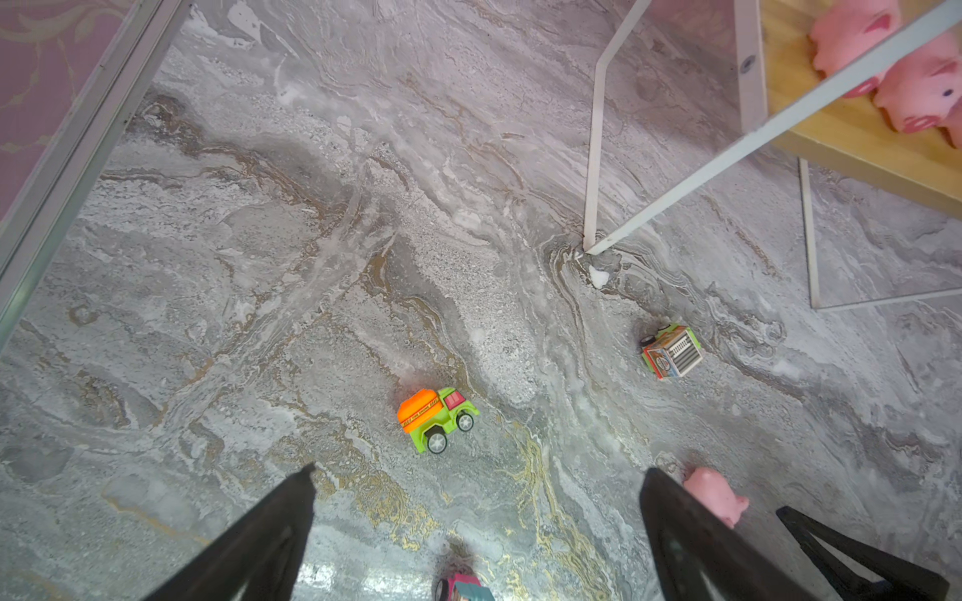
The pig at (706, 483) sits 29.0 cm from the gripper's fingertips.
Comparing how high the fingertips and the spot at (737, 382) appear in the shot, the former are lower.
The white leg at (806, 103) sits 19.5 cm from the gripper's fingertips.
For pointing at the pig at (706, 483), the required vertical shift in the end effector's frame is down.
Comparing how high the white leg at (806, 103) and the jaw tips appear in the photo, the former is higher.
